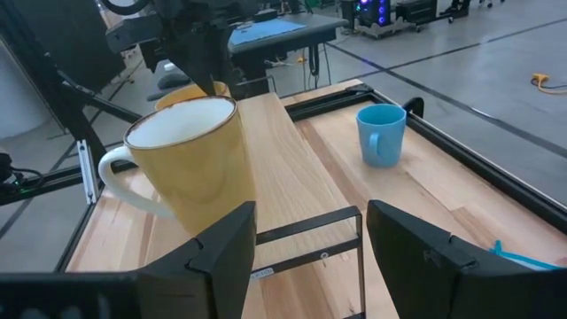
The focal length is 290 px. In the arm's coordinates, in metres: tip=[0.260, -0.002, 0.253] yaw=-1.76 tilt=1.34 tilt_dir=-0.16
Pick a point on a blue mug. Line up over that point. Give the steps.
Blue mug: pixel (382, 134)
Going straight down, the gripper lands: below the image
Offset right in the image ≈ 0.134 m
Offset up in the image ≈ 0.365 m
Image right, in the arm's axes = (cos(yaw), sin(yaw)) = (cos(-1.76), sin(-1.76)) = (-0.188, -0.982)
Image up, in the arm's axes = (-sin(yaw), cos(yaw)) = (0.982, -0.188)
Move = offset right × image right + offset up × image up = 0.134 × (-0.188, -0.982) + 0.365 × (0.982, -0.188) = (0.333, -0.200) m
Goal = tip + move = (0.260, -0.002) + (0.333, -0.200) = (0.593, -0.202) m
Distance to move = √(0.333² + (-0.200)²) = 0.388 m
Already lined up (within 0.02 m)? 0.388 ≥ 0.02, so no
